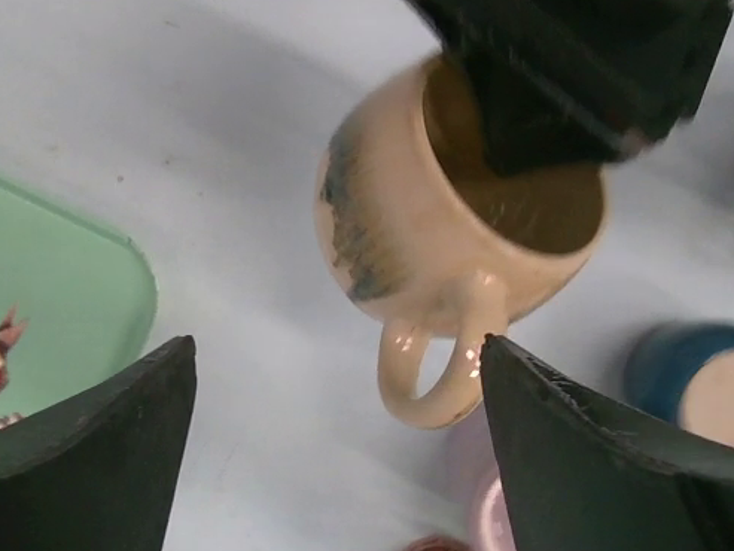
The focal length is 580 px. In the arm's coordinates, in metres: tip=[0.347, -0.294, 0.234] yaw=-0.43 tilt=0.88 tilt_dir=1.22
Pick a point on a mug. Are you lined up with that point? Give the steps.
Mug: at (722, 380)
Spot straight below the gripper: (378, 305)
Gap right in the picture ≈ 0.177 m
Gap up in the picture ≈ -0.035 m
Picture right, in the arm's axes = (cos(yaw), sin(yaw)) = (cos(-0.43), sin(-0.43)) = (0.909, -0.417)
Picture up, in the arm's axes = (-sin(yaw), cos(yaw)) = (0.417, 0.909)
Move = gap right × picture right + gap up × picture up = 0.177 × (0.909, -0.417) + (-0.035) × (0.417, 0.909) = (0.146, -0.106) m
Target = tip + move = (0.347, -0.294) + (0.146, -0.106) = (0.493, -0.400) m
Distance to move = √(0.146² + (-0.106)²) = 0.180 m
Lined up (within 0.02 m)? 0.180 ≥ 0.02, so no
